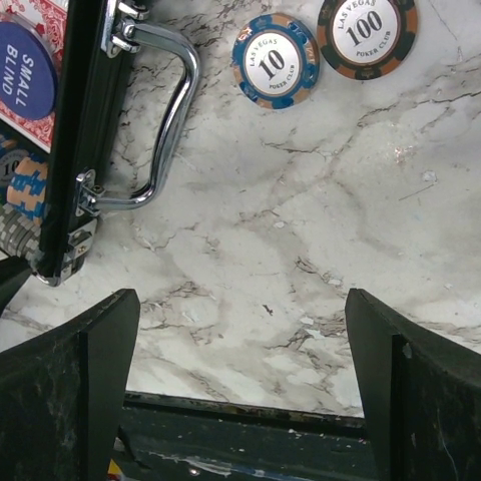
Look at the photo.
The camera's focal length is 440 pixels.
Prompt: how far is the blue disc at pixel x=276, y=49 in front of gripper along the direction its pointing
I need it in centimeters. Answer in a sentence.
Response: In the pointing direction, the distance still to close between the jaws and the blue disc at pixel x=276, y=49 is 10.6cm.

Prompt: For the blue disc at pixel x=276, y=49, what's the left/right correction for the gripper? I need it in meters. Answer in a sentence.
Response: With respect to the gripper tips, the lateral displacement of the blue disc at pixel x=276, y=49 is 0.013m to the right.

